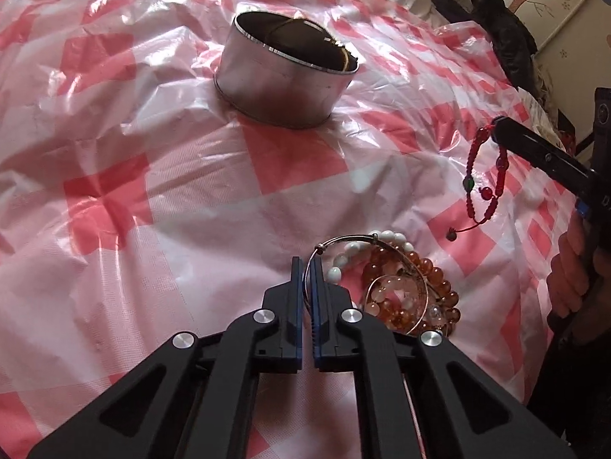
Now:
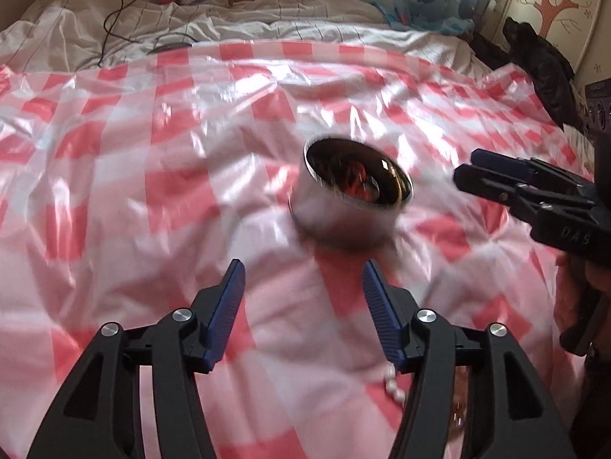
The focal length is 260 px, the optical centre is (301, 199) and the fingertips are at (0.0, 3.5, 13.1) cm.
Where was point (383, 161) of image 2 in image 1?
[326, 38]
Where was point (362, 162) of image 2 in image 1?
[302, 41]
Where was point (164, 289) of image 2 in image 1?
[57, 157]
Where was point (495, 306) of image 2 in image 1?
[452, 214]
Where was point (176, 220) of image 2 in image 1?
[87, 81]
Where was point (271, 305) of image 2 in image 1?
[177, 169]
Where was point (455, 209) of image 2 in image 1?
[404, 110]
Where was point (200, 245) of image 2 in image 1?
[107, 107]
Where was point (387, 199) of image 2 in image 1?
[331, 65]
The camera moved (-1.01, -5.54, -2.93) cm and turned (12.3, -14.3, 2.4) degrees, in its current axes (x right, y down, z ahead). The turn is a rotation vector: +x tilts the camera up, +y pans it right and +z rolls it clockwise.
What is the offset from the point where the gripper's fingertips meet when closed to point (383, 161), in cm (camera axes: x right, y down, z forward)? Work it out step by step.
Match in image 1: (326, 38)
Lens distortion: too large to triangulate
Depth ~ 23.6 cm
Right of the camera ~ 7.8 cm
Down from the camera ~ -3.6 cm
From the fingertips = (right, down, depth) - fingertips = (7.8, -3.6, 23.6) - (0.0, 3.5, 13.1) = (7.8, -7.1, 10.5) cm
Is that point where the fingertips would close? no
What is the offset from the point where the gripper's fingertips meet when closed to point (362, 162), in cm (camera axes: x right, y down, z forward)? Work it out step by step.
Match in image 1: (302, 41)
Lens distortion: too large to triangulate
Depth ~ 24.4 cm
Right of the camera ~ 5.9 cm
Down from the camera ~ -3.6 cm
From the fingertips = (right, down, depth) - fingertips = (5.9, -3.6, 24.4) - (0.0, 3.5, 13.1) = (5.9, -7.1, 11.3) cm
Is that point where the fingertips would close? no
